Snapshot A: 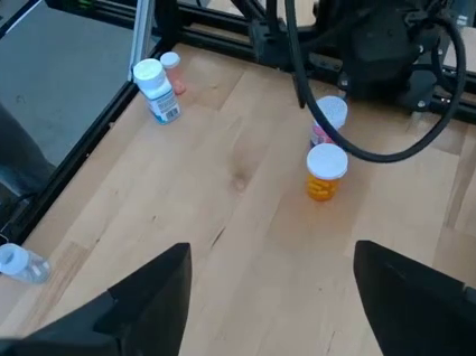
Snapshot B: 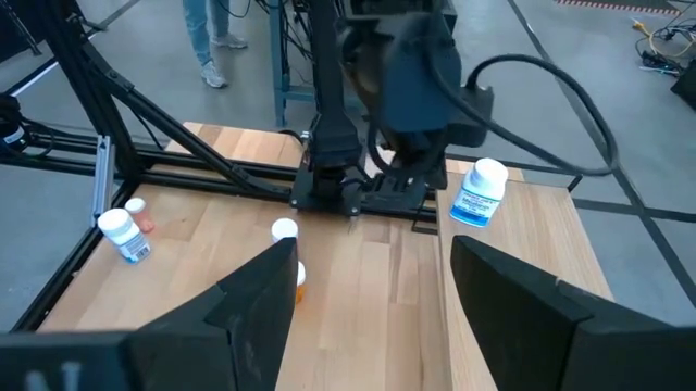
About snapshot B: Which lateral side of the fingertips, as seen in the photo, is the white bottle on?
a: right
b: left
a
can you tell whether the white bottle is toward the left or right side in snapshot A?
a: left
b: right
a
